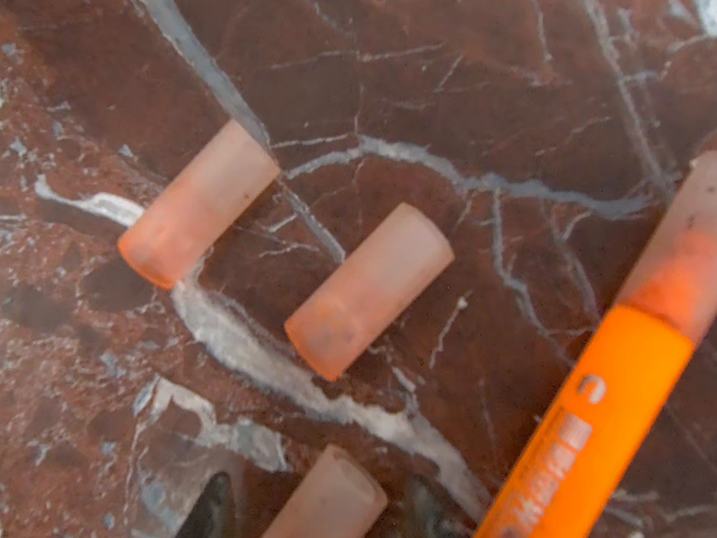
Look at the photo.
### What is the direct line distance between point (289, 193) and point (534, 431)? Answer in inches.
Approximately 2.8 in

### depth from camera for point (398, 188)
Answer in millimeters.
Approximately 111 mm

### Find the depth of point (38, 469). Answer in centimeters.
Approximately 11.0 cm

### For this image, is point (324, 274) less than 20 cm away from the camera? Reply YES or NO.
YES

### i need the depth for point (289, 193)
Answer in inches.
Approximately 4.4 in

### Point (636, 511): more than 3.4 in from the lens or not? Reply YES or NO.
YES

